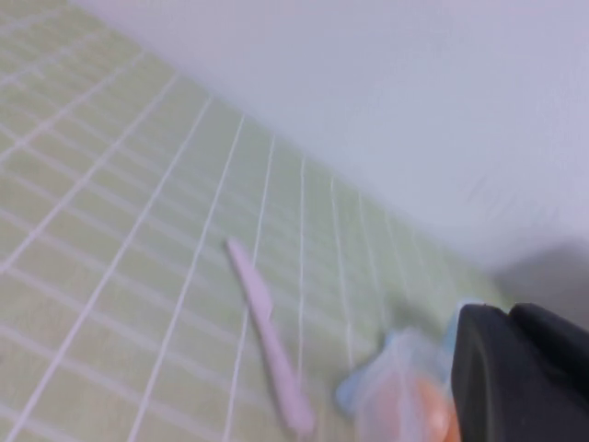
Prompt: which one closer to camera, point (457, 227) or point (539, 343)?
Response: Point (539, 343).

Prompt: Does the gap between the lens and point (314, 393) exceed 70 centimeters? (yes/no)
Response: No.

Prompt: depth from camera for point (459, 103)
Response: 77.9 centimeters.

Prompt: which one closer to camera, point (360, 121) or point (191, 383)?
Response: Point (191, 383).

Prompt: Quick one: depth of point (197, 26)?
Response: 74.3 centimeters.

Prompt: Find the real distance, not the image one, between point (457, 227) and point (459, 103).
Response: 19.7 centimeters.

